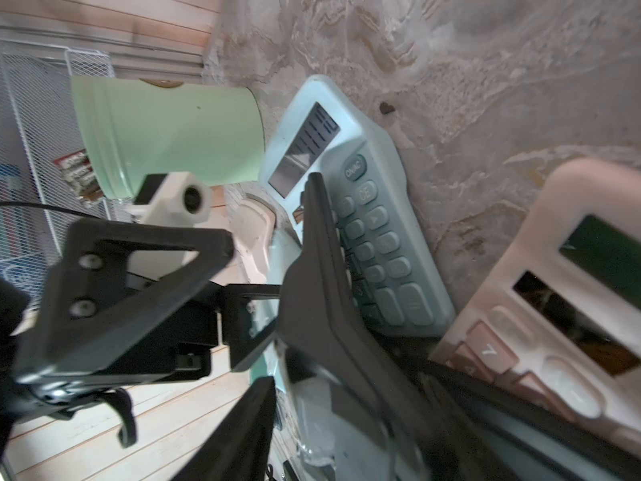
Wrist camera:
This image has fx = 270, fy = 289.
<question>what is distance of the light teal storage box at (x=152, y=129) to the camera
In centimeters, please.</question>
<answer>24.8 cm</answer>
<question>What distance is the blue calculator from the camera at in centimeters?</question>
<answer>15.4 cm</answer>
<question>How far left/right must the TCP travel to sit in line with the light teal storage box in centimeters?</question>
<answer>Left by 18.1 cm</answer>
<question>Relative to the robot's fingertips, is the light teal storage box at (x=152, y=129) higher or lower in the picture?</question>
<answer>Higher</answer>
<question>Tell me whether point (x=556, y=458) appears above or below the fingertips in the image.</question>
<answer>Below</answer>
